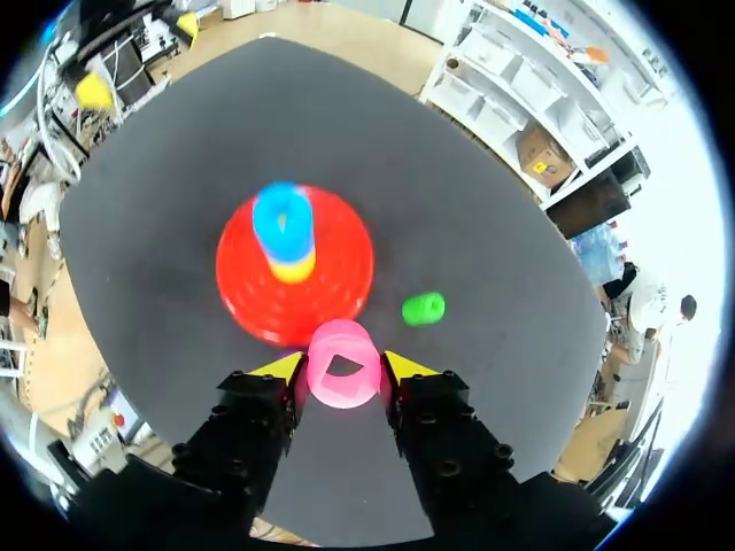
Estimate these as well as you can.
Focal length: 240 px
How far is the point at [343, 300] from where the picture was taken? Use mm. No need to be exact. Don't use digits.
Two hundred thirty-nine millimetres
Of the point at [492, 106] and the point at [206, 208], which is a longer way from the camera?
The point at [492, 106]
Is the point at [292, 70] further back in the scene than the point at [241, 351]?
Yes
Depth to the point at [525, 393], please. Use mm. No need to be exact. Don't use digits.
Two hundred sixty-eight millimetres
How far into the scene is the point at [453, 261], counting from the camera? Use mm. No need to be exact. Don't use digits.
Two hundred ninety-five millimetres
